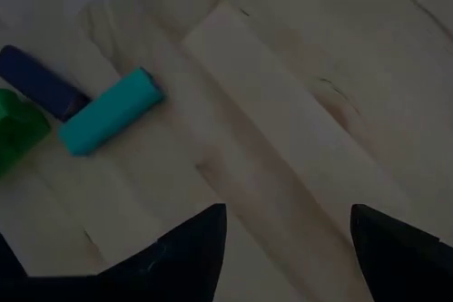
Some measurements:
### In a horizontally flipped copy of this photo, which side of the chunky green block @ column 9, row 125 would the blue block @ column 134, row 94 be on: right or left?
left

### Want the blue block @ column 134, row 94 farther from the image centre? Push it from which side, right or left?
right

